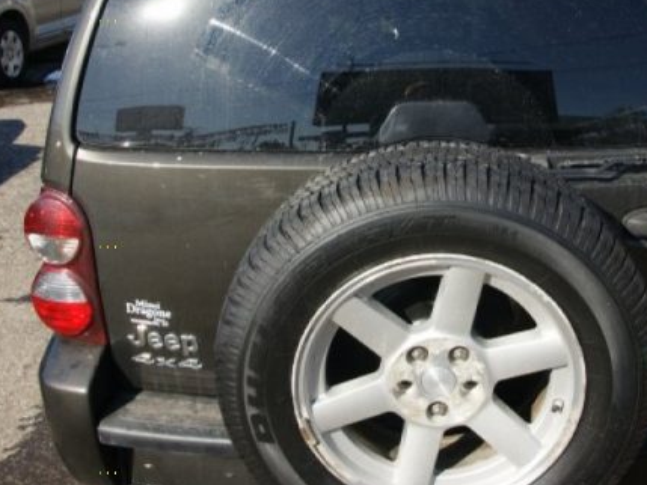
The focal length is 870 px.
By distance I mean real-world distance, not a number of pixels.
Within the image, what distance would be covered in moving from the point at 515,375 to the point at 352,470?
1.44 feet

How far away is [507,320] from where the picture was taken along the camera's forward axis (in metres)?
2.13

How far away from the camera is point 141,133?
7.07 feet

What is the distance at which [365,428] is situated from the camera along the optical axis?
2.19 meters

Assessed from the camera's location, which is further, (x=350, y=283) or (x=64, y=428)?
(x=64, y=428)

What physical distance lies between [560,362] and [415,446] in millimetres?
397

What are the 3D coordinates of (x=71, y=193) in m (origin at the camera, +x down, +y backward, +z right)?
(-0.12, -2.19, -0.62)

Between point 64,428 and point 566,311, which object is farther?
point 64,428

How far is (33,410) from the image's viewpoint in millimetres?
3519

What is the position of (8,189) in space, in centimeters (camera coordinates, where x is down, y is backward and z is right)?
(-38, -624, -218)

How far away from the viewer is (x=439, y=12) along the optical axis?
207cm

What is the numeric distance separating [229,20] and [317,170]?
0.44m

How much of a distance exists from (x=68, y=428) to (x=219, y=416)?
38cm

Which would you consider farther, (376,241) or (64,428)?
(64,428)

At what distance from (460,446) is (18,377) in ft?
7.36

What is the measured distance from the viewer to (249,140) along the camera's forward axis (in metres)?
2.10

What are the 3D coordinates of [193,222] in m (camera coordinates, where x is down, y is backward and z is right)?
(-0.05, -2.13, -0.31)

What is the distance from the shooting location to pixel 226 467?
7.21 ft

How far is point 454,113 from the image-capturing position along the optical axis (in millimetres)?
2053

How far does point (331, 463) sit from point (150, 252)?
670 millimetres

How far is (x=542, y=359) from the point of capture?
1.94m
